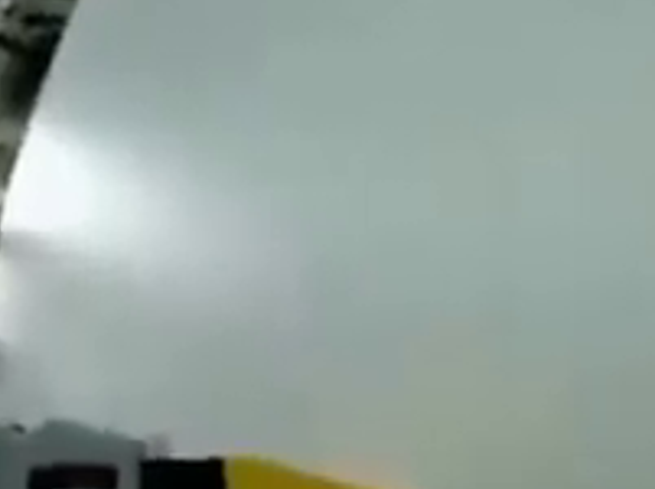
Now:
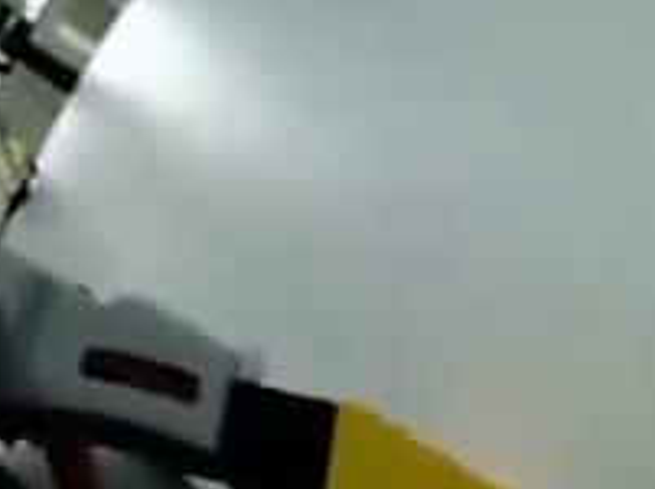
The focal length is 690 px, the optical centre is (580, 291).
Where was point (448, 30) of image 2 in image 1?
[303, 88]
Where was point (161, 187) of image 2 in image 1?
[95, 313]
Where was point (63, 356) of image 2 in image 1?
[13, 482]
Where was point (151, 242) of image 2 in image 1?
[100, 368]
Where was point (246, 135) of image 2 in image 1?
[155, 241]
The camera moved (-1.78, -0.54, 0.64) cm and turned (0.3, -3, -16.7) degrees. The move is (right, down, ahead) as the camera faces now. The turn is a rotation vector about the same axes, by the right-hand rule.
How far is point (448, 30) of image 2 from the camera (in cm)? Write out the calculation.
In image 1: (303, 88)
Lens distortion: too large to triangulate
Estimated depth ≈ 24.3 cm
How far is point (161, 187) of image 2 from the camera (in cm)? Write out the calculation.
In image 1: (95, 313)
Lens distortion: too large to triangulate
Estimated depth ≈ 32.1 cm
